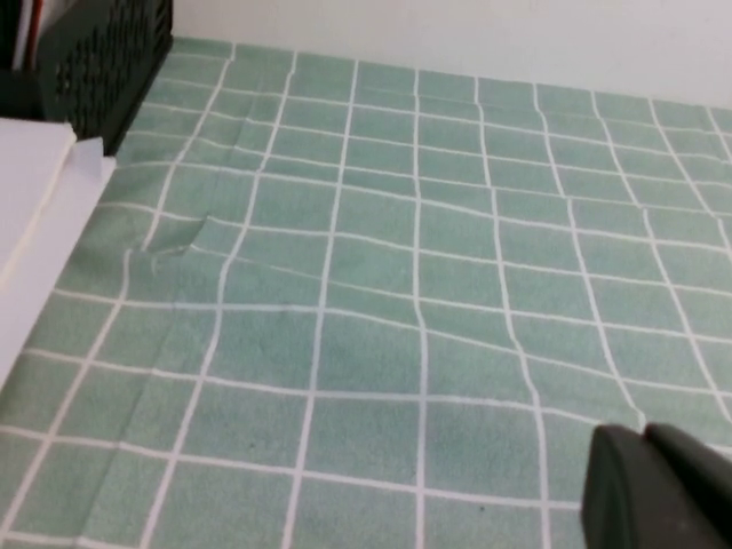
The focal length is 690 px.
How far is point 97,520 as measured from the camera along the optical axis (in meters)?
0.24

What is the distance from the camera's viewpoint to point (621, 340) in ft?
1.15

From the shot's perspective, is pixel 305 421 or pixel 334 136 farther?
pixel 334 136

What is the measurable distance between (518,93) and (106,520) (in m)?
0.43

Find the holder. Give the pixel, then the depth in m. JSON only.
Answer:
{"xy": [109, 52], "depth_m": 0.374}

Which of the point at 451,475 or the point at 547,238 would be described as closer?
the point at 451,475

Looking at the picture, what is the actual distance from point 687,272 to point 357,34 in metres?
0.29

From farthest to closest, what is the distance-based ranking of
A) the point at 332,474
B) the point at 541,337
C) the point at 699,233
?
the point at 699,233 > the point at 541,337 > the point at 332,474

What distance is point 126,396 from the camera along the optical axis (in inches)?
11.00

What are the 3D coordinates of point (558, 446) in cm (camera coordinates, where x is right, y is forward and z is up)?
(8.5, 29.3, -6.9)

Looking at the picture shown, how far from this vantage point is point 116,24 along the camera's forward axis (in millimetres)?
380

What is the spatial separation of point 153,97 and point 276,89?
84mm

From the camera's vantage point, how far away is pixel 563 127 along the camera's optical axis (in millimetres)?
512

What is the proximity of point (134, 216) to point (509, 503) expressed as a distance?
0.761 ft

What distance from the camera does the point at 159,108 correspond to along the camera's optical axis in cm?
45.0

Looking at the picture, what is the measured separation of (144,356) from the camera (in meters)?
0.30

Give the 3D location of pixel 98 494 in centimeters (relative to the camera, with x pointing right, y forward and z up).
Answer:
(-9.2, 24.8, -7.5)

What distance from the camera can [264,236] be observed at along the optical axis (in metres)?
0.37
